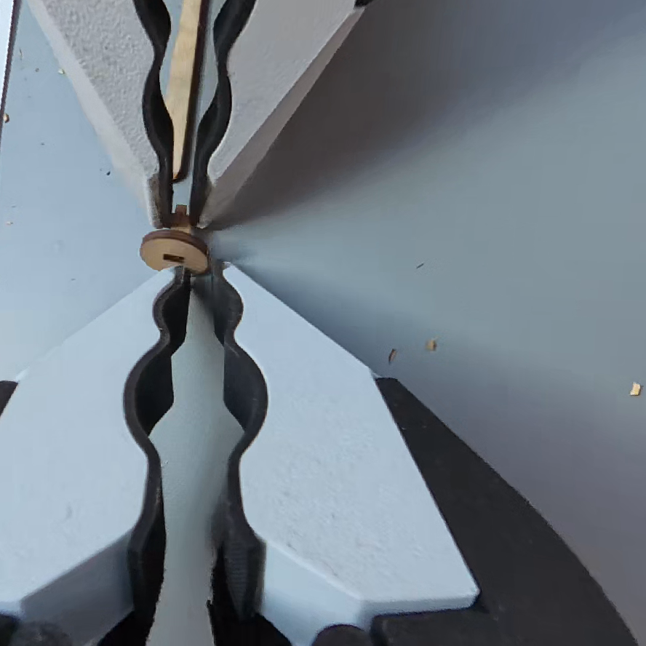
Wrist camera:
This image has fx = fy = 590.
Need depth of the point at (594, 588) from the camera. Report lengths in m.
The camera is 0.072m from the point at (594, 588).

From where this photo was taken, how far away is the point at (52, 182) in m?
Estimated at 0.163m.

Distance between the point at (320, 20) and the point at (509, 183) please
Report lengths in m.
I get 0.062m.

i need the depth for the point at (543, 175)
Report lengths in m.
Maybe 0.149m.

Tell me the distance from the viewpoint to the point at (509, 183). Report lengths in m.
Maybe 0.149m.

In this picture, how far from the camera is the point at (320, 20) in m?
Looks like 0.110m.

how far is it the point at (563, 411) to the point at (52, 182)
Report lengths in m.
Best guess: 0.147m.

Give me the range from the camera to the point at (633, 161). Report lengths in m.
Its depth is about 0.147m.

